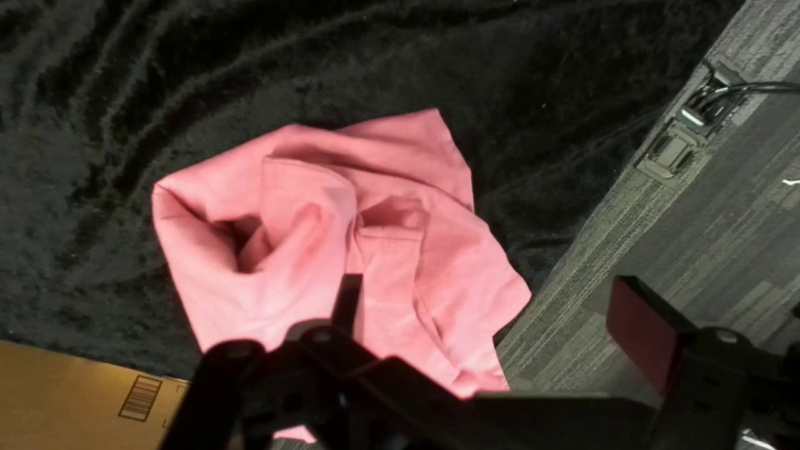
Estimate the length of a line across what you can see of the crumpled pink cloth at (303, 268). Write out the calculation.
True span ≈ 16.2 cm
Endpoints: (174, 283), (501, 247)
Span in the image = sqrt((501 - 174)^2 + (283 - 247)^2) = 329 px
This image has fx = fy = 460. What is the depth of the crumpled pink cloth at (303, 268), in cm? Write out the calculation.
Distance from the camera = focal length * true span / span in the image = 460 * 16.2 / 329 = 22.7 cm
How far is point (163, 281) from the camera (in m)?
0.26
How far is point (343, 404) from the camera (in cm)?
9.8
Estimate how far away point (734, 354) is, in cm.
10.8
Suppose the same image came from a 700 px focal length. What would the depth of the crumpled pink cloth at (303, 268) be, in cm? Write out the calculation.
Distance from the camera = focal length * true span / span in the image = 700 * 16.2 / 329 = 34.5 cm
